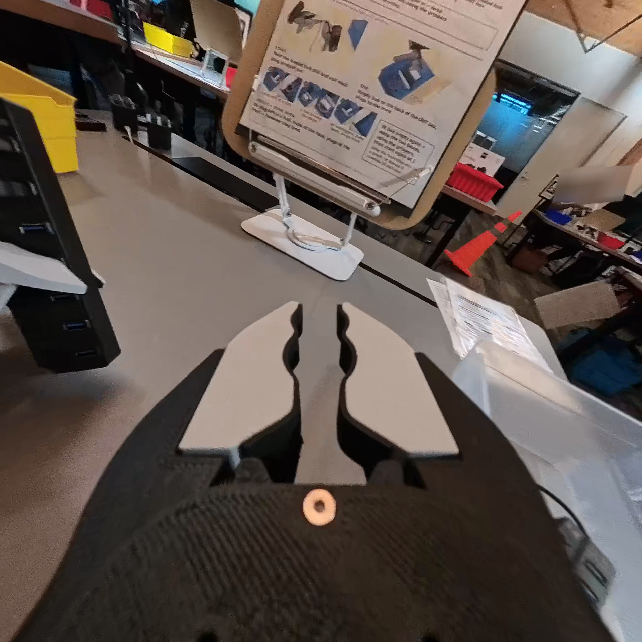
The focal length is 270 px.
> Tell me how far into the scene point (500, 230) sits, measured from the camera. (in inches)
104 in
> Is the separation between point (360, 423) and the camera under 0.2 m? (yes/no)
yes
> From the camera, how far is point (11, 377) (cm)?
21 cm
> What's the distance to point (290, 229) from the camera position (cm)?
54 cm
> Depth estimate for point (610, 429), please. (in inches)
12 in
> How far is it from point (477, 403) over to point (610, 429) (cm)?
20 cm
